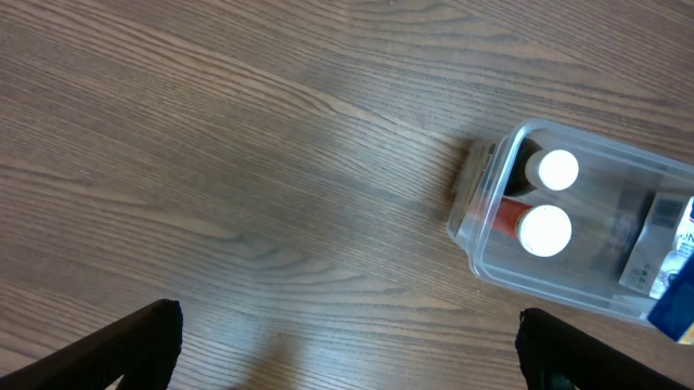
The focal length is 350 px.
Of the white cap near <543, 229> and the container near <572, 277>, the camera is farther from the container.
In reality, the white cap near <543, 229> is 35 mm wide.
